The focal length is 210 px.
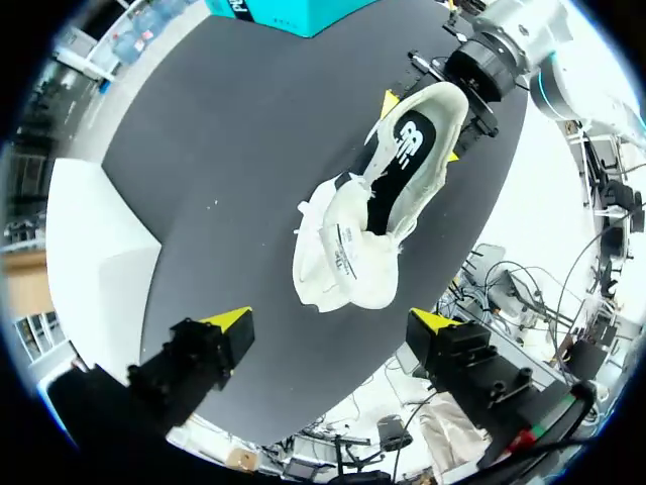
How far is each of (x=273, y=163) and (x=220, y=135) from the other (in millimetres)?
95

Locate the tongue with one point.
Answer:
[342, 249]

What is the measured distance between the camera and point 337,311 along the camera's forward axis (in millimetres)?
284

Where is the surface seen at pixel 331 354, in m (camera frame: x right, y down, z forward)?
(0.006, 0.178, 0.293)

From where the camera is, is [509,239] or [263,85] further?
[509,239]

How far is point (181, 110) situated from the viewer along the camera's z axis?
241mm

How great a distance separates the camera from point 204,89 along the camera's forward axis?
0.238 metres

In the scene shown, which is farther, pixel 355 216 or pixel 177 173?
pixel 177 173

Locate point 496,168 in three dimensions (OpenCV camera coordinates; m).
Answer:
(0.290, -0.120, 0.266)

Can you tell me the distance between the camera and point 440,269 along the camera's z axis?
282 millimetres

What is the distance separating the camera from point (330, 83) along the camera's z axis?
24.5 centimetres

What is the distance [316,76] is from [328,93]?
0.037 m

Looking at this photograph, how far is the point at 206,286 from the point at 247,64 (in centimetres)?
35.5

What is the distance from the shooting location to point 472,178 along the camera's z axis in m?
0.267

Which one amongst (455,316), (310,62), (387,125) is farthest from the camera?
(455,316)

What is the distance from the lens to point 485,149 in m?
0.261

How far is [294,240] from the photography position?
0.271 meters

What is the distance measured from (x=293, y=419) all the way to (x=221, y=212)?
41.7cm

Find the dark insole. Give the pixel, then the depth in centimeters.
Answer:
(410,141), 21.9 centimeters
